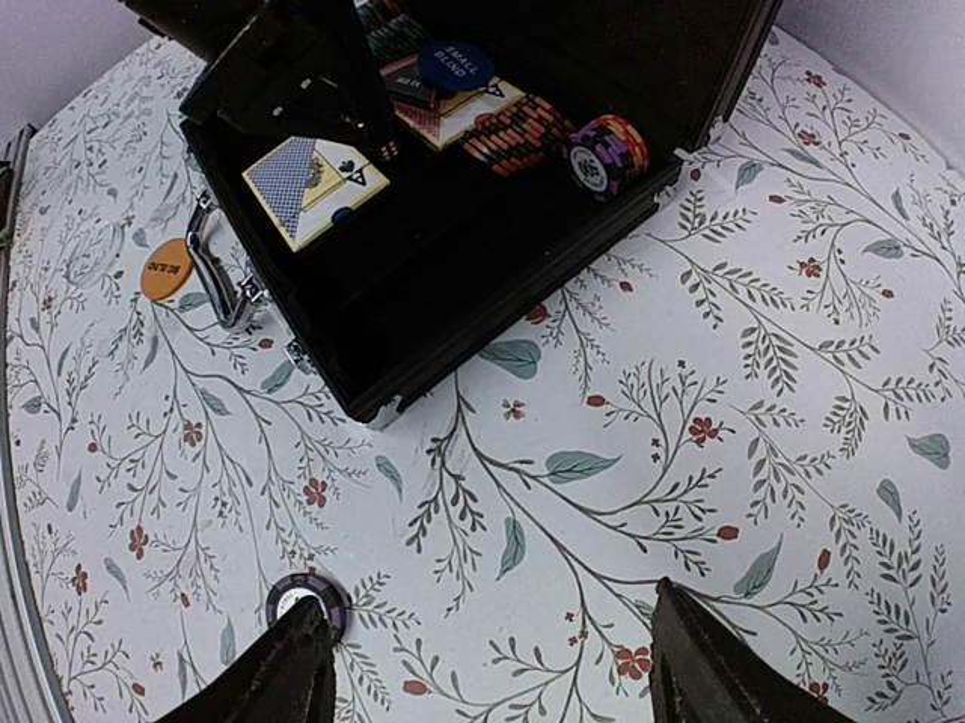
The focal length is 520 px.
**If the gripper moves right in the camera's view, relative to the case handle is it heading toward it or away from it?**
Away from it

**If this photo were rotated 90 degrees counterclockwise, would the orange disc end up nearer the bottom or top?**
Bottom

